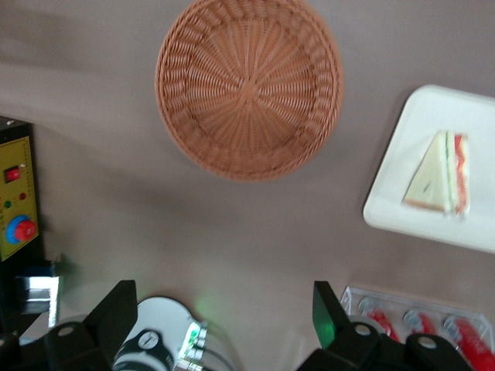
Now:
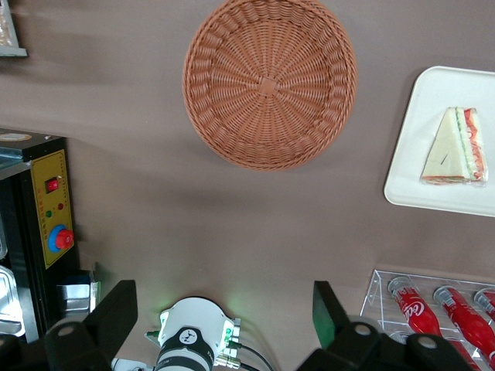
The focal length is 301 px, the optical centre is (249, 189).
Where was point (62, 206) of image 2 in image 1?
[24, 196]
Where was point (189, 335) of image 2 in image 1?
[150, 338]
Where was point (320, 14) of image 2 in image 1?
[309, 18]
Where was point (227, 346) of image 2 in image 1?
[192, 348]
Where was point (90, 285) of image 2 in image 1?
[52, 278]
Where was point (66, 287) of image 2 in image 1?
[28, 278]
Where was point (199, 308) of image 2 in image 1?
[164, 310]
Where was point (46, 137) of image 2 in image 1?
[9, 122]
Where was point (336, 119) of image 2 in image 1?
[317, 133]
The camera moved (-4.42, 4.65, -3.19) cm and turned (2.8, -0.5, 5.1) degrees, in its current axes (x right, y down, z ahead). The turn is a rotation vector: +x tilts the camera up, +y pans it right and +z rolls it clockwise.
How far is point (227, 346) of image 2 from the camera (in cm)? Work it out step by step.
Same point in image 1: (192, 348)
Lens distortion: small
With the camera's turn undone = (192, 348) rotated by (-2.8, 0.5, -5.1) degrees = (209, 372)
Shift in y = 372 − 346 = 26 px
Pixels from centre = 372 − 189 = 183 px
Depth = (focal length × move down − pixels from centre × move ahead) / shift = (301 × 4.65 − 183 × (-3.19)) / 26 = (1399.65 − (-583.77)) / 26 = 1983.42 / 26 = 76.3 cm
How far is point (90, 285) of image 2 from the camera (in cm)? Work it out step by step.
Same point in image 1: (52, 278)
Lens distortion: small
With the camera's turn undone = (52, 278) rotated by (-2.8, 0.5, -5.1) degrees = (62, 311)
Shift in x = 62 − 90 = -28 px
Pixels from centre = 62 − 249 = -187 px
Depth = (focal length × move right − pixels from centre × move ahead) / shift = (301 × (-4.42) − (-187) × (-3.19)) / (-28) = (-1330.42 − 596.53) / (-28) = -1926.95 / (-28) = 68.8 cm
